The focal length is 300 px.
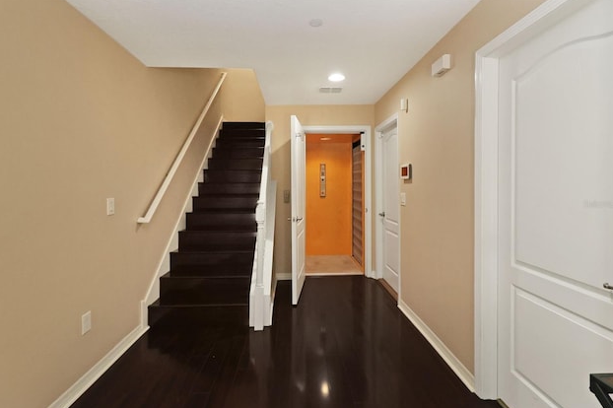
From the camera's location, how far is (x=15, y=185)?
4.62ft

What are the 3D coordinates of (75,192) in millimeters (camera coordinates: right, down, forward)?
(-1409, -69, 1785)

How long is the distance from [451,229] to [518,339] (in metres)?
0.74

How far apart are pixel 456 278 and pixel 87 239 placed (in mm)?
2457

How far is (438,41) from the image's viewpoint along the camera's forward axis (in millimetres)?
2213

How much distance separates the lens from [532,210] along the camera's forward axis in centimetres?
148

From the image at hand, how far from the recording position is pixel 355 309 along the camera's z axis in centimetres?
304

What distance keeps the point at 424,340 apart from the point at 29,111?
3.00 meters

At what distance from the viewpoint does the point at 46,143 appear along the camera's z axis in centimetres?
158

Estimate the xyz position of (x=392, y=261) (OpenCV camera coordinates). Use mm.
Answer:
(1033, 691, 3548)

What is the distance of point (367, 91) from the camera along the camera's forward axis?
11.1 feet

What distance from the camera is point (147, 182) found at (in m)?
2.65

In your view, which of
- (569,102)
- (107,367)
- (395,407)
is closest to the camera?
(569,102)

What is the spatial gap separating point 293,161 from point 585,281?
2.41 meters

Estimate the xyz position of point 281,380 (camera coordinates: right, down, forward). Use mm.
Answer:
(-162, 1139, 1898)

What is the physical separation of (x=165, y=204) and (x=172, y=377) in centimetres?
163

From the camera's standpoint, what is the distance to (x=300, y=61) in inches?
99.3

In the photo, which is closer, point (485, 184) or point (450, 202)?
point (485, 184)

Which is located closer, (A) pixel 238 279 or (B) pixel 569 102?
(B) pixel 569 102

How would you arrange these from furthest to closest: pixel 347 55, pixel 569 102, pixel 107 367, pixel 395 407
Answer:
pixel 347 55 > pixel 107 367 > pixel 395 407 > pixel 569 102

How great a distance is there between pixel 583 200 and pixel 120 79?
9.45ft

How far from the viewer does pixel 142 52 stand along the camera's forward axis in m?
2.30

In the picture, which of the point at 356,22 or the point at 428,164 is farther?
the point at 428,164
